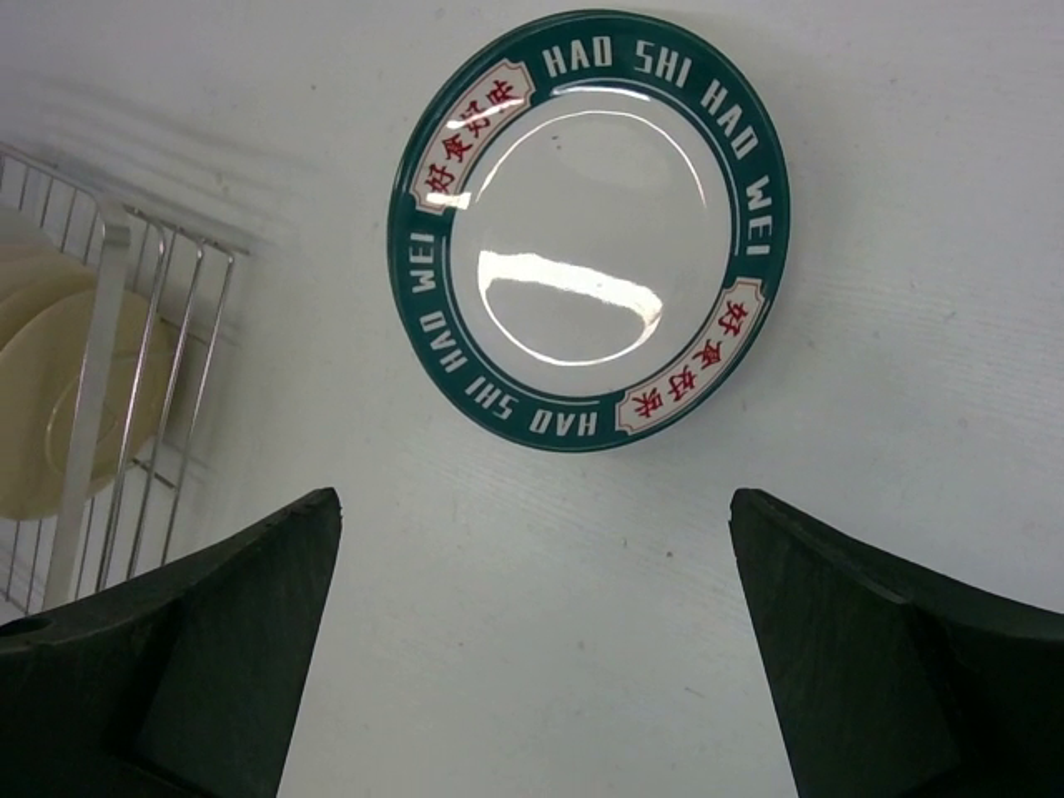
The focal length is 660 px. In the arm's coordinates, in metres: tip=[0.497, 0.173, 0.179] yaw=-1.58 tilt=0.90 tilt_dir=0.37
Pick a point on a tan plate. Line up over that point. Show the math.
Tan plate: at (40, 416)
Spot straight below the gripper: (700, 440)
Gap right in the picture ≈ -0.334 m
Gap up in the picture ≈ 0.015 m
Picture right, in the arm's axes = (cos(yaw), sin(yaw)) = (cos(-1.58), sin(-1.58)) = (-0.009, -1.000)
Picture up, in the arm's axes = (-sin(yaw), cos(yaw)) = (1.000, -0.009)
Move = gap right · picture right + gap up · picture up = -0.334 · (-0.009, -1.000) + 0.015 · (1.000, -0.009) = (0.018, 0.334) m
Goal = tip + move = (0.497, 0.173) + (0.018, 0.334) = (0.515, 0.507) m
Length of the move = √(0.018² + 0.334²) = 0.334 m
Lined up already (within 0.02 m)? 0.334 ≥ 0.02, so no
